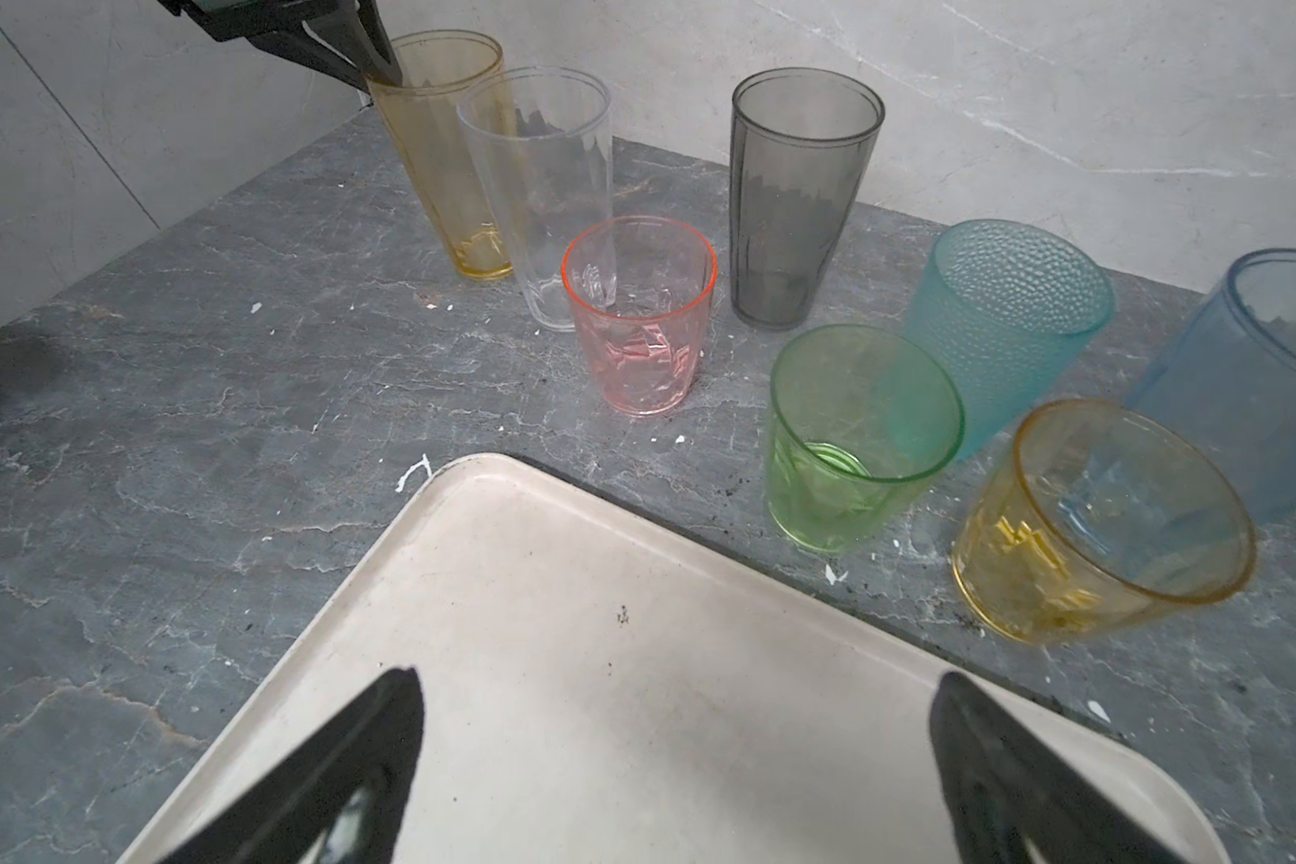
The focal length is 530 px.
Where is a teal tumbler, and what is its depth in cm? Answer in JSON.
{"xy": [985, 268], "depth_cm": 27.4}
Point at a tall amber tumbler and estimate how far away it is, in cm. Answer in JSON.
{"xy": [447, 58], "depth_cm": 35.1}
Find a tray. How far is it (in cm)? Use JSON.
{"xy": [668, 710], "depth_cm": 23.8}
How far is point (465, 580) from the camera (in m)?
0.271
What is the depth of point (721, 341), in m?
0.378
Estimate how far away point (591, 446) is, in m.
0.324
